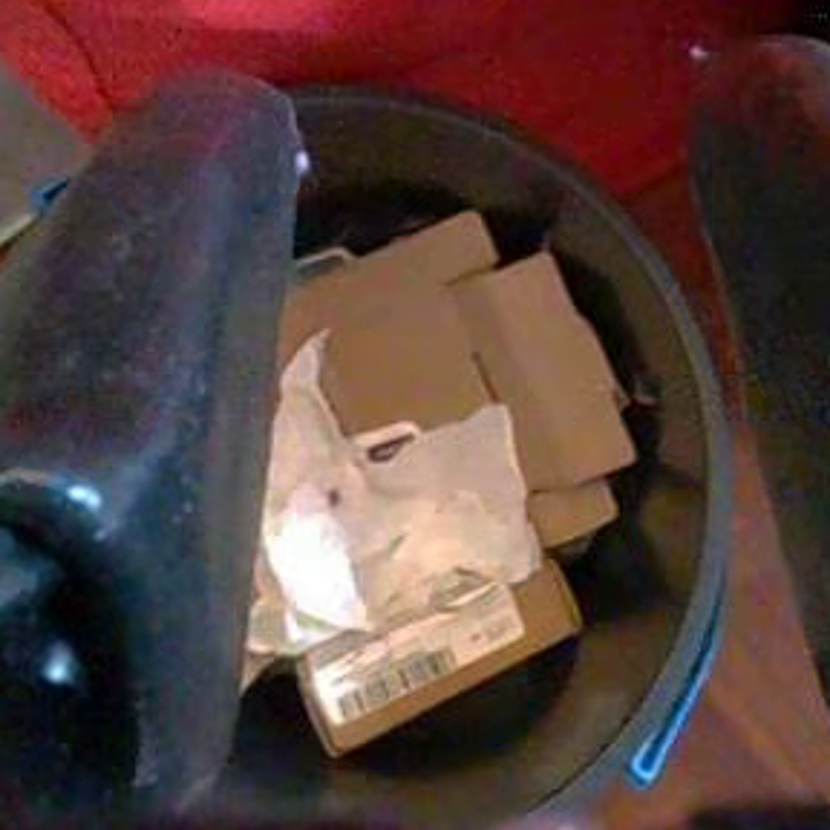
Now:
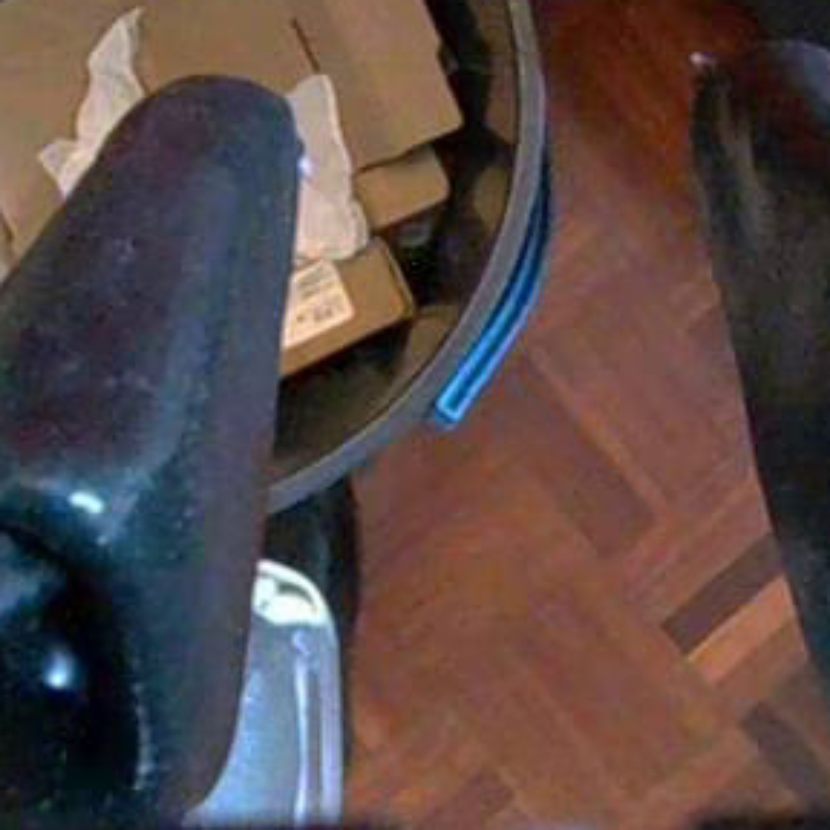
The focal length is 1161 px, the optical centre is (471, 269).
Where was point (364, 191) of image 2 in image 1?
[537, 513]
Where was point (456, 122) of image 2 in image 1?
[630, 457]
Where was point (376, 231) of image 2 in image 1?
[547, 552]
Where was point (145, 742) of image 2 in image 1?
on the gripper
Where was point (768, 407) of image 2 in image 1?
on the gripper
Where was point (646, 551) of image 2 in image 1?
out of view
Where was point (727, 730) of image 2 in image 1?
out of view
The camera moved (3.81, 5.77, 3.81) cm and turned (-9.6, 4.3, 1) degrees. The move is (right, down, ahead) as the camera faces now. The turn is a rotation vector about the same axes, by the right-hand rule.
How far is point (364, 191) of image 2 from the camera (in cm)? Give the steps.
Same point in image 1: (537, 513)
Lens distortion: small
With the camera's turn undone = (537, 513) rotated by (9.6, -4.3, -1) degrees = (452, 314)
Disparity in y = 314 - 191 = 123 px
Pixels from centre = 314 - 269 = 45 px
Depth = (focal length * move down - pixels from centre * move ahead) / disparity = (1161 * 5.77 - 45 * 3.81) / 123 = (6698.97 - 171.45) / 123 = 6527.52 / 123 = 53.1 cm
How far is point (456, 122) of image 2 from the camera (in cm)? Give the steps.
Same point in image 1: (630, 457)
Lens distortion: small
With the camera's turn undone = (630, 457) rotated by (9.6, -4.3, -1) degrees = (542, 258)
Disparity in y = 258 - 122 = 136 px
Pixels from centre = 258 - 269 = -11 px
Depth = (focal length * move down - pixels from centre * move ahead) / disparity = (1161 * 5.77 - (-11) * 3.81) / 136 = (6698.97 - (-41.91)) / 136 = 6740.88 / 136 = 49.6 cm
